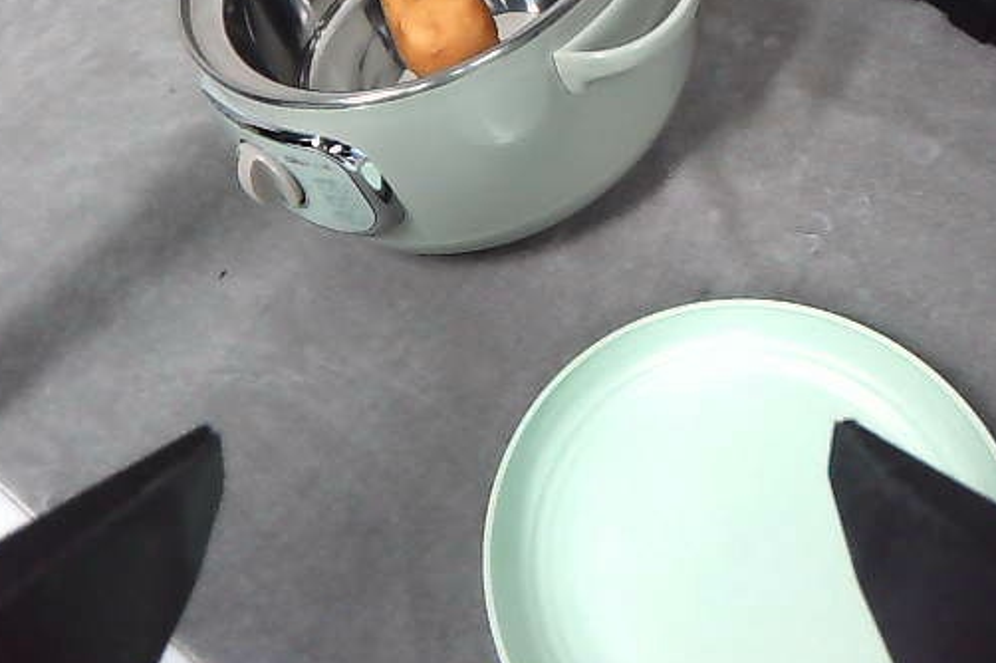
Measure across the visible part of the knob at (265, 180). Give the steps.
Physical span ~ 3.5 cm
Edges: (239, 154), (292, 207)
Apparent span = sqrt((292 - 239)**2 + (207 - 154)**2) = 75 px
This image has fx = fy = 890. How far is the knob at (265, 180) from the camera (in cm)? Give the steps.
Depth = focal length * physical span / apparent span = 890 * 3.5 / 75 = 41.5 cm
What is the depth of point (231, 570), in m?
0.416
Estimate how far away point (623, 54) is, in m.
0.360
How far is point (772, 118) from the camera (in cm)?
46.8
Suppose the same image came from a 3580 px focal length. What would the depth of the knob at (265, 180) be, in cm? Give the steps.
Depth = focal length * physical span / apparent span = 3580 * 3.5 / 75 = 167.1 cm
